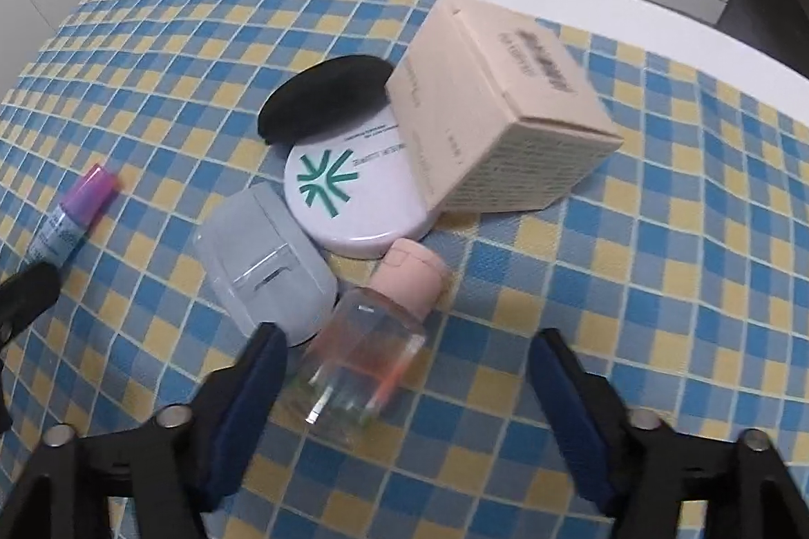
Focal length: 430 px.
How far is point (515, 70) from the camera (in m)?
0.100
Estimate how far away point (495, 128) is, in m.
0.096
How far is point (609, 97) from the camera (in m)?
0.165
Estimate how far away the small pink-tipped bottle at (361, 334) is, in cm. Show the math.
Real span ~ 2.7 cm
Opposite edges: (331, 315), (409, 363)
Span in the image = sqrt((409 - 331)**2 + (363 - 315)**2) = 92 px
Distance from the camera = focal length * real span / span in the image = 430 * 2.7 / 92 = 12.6 cm
